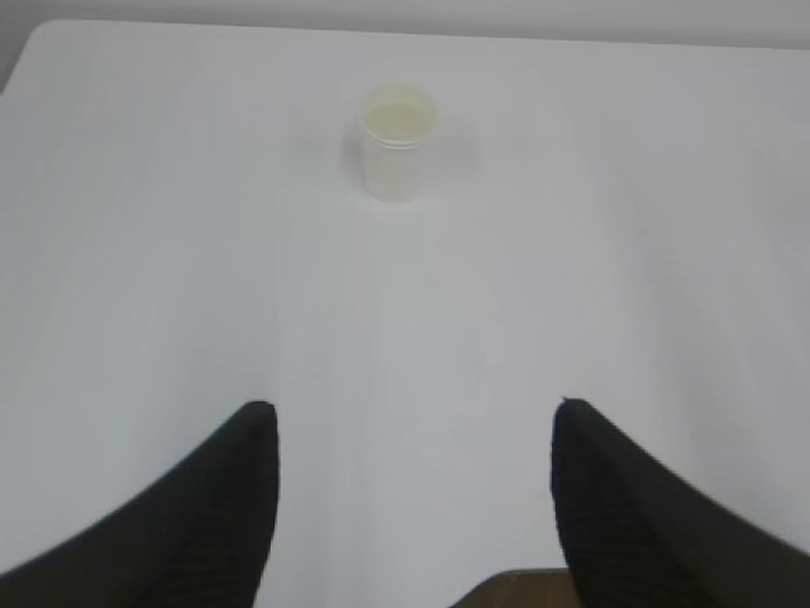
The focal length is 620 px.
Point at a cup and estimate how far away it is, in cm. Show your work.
Position in the image: (398, 113)
Endpoints: (399, 84), (399, 202)
Span in pixels = 202 - 84 = 118 px
Real span ~ 10.3 cm
Depth = focal length * real span / span in pixels = 620 * 10.3 / 118 = 54.1 cm
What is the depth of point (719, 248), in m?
0.573
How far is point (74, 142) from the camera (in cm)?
58.9
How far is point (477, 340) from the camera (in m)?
0.503
